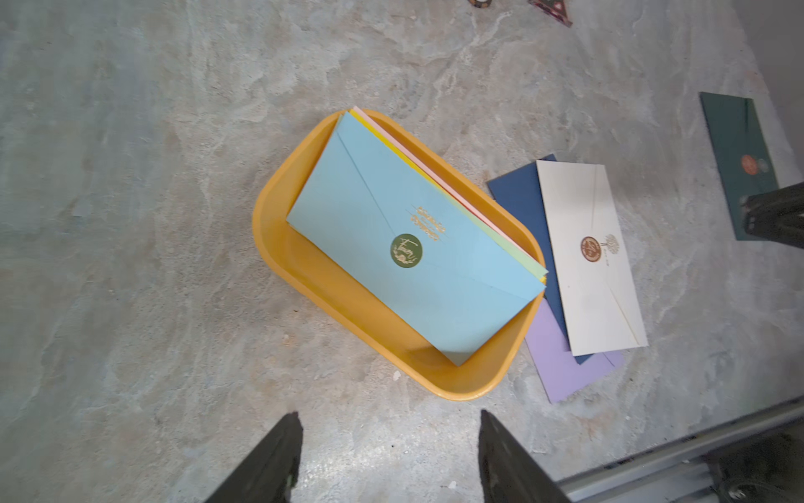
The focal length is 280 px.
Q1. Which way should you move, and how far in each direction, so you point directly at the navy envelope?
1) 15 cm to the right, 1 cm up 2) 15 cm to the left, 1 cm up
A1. 1)

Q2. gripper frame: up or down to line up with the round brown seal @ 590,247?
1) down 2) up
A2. 1)

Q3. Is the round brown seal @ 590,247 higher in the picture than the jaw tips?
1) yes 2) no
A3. 1)

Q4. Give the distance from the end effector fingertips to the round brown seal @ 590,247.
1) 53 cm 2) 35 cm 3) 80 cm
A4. 2)

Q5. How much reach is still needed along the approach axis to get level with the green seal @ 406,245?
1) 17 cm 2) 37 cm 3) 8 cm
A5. 1)

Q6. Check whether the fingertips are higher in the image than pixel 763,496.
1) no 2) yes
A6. 2)

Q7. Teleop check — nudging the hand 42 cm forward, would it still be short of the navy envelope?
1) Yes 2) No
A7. 2)

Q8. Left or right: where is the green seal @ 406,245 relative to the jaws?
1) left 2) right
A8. 2)

